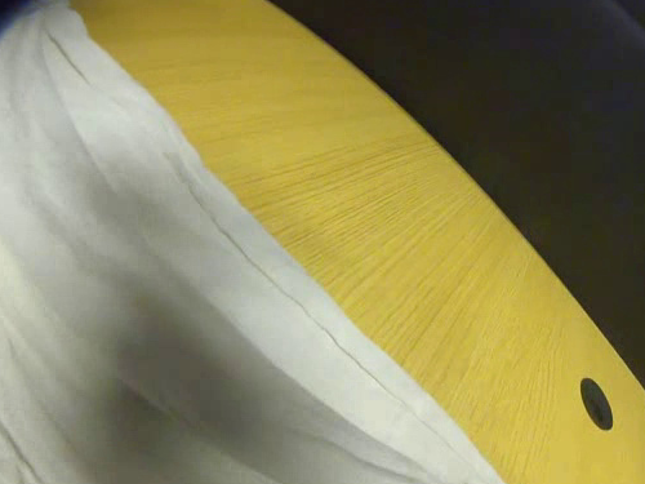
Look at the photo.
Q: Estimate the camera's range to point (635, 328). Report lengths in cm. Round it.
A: 34 centimetres
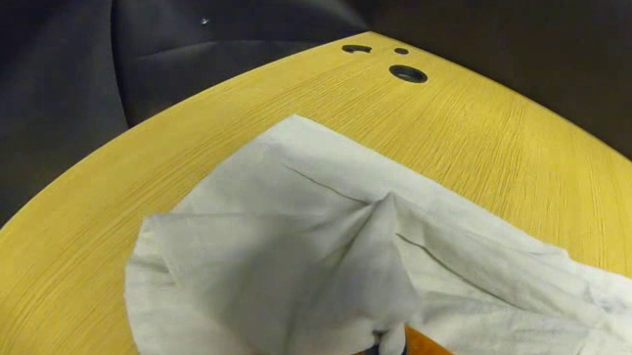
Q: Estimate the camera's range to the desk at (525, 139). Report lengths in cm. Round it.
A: 29 centimetres
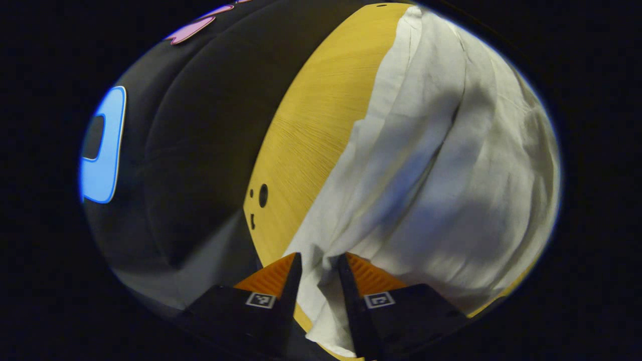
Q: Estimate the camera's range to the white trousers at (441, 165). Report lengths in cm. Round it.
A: 8 centimetres
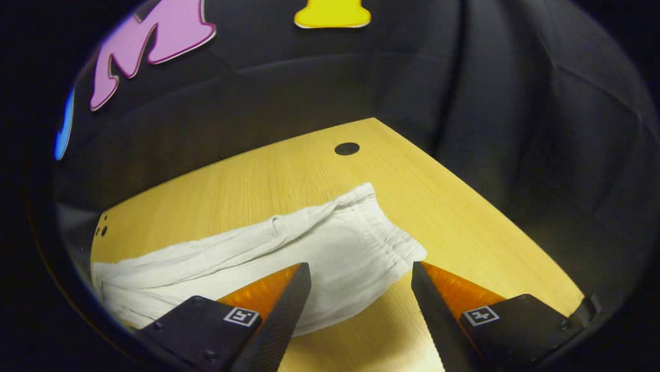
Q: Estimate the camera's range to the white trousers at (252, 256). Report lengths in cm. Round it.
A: 23 centimetres
